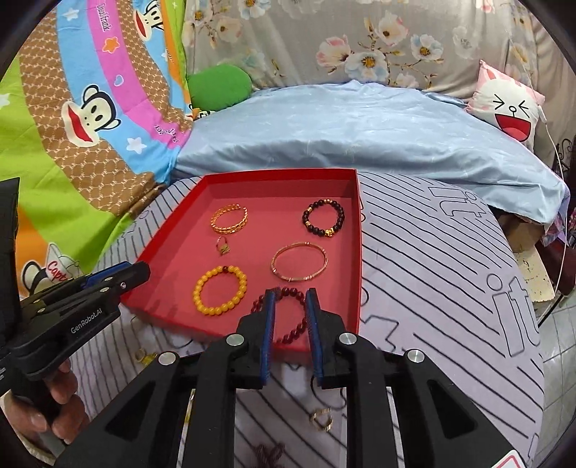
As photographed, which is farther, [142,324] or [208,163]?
[208,163]

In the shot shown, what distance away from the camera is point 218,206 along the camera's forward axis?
13.72 inches

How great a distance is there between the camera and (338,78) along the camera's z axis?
901 millimetres

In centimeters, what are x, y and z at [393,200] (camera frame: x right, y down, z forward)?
(15.4, -6.2, 30.2)

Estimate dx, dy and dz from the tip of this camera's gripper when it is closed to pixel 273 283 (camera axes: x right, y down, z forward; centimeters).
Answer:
(-1.8, 0.6, 10.3)

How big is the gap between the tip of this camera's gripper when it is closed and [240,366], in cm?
6.5

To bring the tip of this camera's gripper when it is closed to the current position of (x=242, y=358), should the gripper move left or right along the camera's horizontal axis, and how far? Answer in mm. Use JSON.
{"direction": "left", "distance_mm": 18}

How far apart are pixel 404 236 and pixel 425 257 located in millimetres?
39

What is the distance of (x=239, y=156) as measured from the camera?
47.3 cm

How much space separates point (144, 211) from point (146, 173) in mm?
119

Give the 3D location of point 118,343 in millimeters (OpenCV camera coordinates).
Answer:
(-209, 125, 194)

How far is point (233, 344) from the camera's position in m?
0.07

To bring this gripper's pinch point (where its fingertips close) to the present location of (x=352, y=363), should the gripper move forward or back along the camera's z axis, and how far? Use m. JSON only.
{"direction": "back", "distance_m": 0.063}

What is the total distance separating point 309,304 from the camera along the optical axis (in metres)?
0.10

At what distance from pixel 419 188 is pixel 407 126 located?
26.9cm

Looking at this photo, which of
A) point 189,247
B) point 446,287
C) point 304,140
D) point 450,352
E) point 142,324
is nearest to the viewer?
point 450,352

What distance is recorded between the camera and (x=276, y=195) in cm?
33.8

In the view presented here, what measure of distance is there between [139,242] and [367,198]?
1.246 ft

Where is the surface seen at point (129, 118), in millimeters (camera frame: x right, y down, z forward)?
(-470, -363, 456)

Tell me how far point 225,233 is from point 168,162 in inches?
14.05

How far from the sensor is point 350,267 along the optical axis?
0.23 metres

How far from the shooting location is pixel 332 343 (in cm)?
7.8

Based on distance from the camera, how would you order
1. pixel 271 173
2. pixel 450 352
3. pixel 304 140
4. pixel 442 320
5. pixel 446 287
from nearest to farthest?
pixel 450 352 < pixel 442 320 < pixel 446 287 < pixel 271 173 < pixel 304 140

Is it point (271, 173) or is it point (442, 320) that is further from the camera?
point (271, 173)

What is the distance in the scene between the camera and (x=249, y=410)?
5.66 inches

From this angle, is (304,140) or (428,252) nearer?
(428,252)

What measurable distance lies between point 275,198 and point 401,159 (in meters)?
0.27
